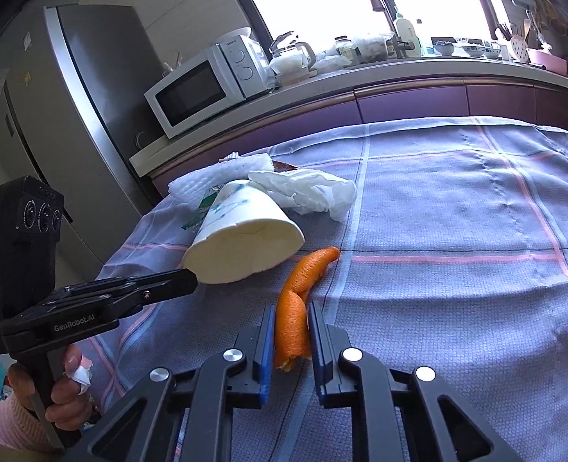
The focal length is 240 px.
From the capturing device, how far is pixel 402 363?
0.090m

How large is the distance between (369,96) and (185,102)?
0.657m

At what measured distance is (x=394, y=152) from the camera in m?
0.250

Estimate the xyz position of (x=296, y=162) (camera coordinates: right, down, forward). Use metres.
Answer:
(0.017, -0.097, 0.328)

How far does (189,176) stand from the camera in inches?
9.20

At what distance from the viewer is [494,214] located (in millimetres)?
128

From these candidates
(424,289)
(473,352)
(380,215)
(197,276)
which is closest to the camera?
(473,352)

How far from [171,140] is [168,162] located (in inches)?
9.79

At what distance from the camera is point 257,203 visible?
16.7 centimetres

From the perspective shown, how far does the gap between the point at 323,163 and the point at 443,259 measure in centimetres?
20.1

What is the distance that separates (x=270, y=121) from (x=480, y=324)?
0.640 metres

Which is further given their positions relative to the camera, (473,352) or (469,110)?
(469,110)

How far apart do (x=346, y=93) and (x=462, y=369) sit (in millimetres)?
633

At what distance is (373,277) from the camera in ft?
0.455

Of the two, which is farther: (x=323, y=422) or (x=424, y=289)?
(x=424, y=289)

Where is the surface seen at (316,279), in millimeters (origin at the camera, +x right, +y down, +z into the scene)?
(20, 30, 145)

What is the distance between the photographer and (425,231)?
0.149 m

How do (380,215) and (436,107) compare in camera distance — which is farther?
(436,107)

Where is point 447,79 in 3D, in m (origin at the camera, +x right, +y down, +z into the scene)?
(0.434, -0.425, 0.444)

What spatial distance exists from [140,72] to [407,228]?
1.242m

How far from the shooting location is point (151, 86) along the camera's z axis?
2.820 feet

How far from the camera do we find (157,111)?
78.6 cm

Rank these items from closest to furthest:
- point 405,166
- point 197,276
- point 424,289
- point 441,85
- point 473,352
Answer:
point 473,352 < point 424,289 < point 197,276 < point 405,166 < point 441,85
